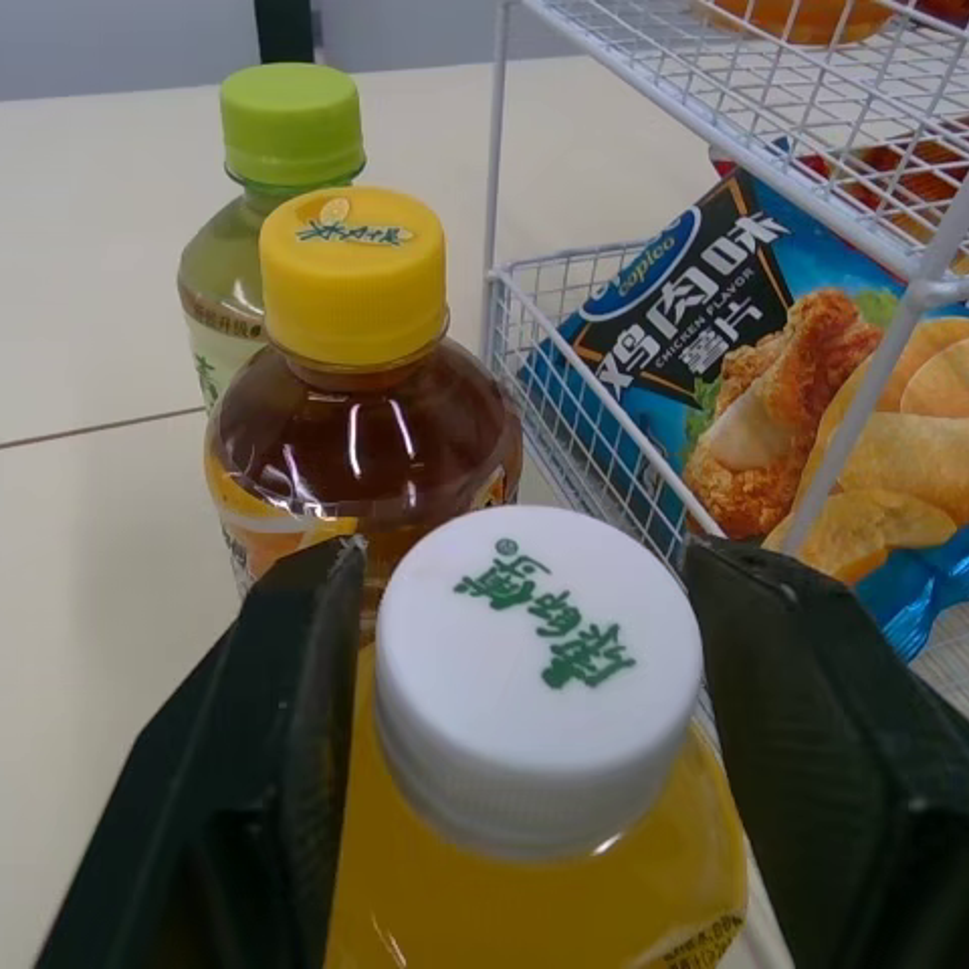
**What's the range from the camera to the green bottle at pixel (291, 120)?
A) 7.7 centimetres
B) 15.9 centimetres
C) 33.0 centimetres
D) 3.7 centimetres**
B

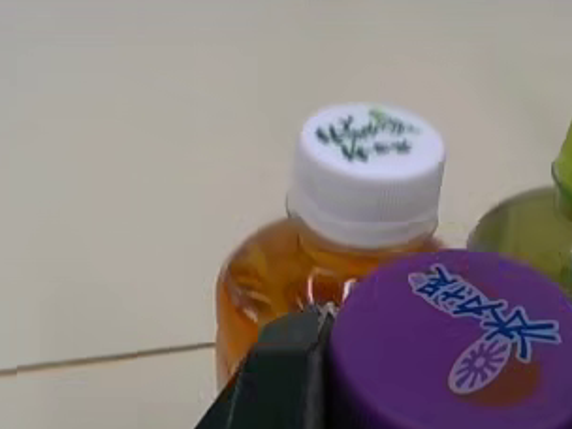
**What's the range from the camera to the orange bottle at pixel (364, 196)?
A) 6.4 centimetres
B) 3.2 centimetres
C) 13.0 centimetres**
C

